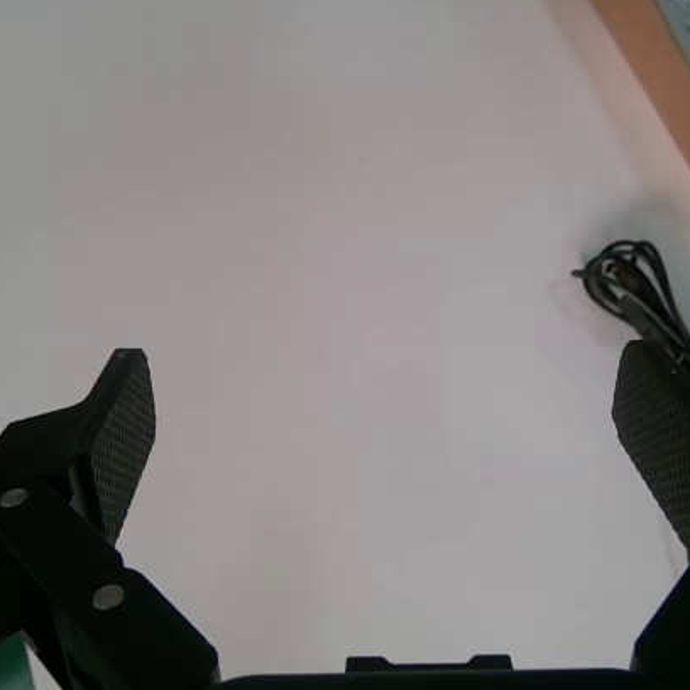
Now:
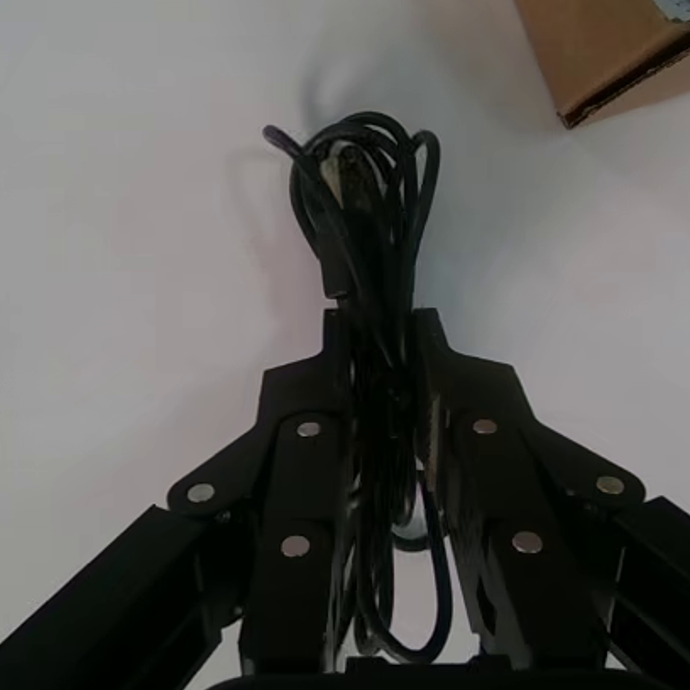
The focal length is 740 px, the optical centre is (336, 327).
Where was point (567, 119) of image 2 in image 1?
out of view
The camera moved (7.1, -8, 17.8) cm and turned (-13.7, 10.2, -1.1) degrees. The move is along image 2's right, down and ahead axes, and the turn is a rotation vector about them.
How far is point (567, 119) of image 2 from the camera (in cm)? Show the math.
Match in image 1: out of view, so can't triangulate
Estimated depth ≈ 19.7 cm
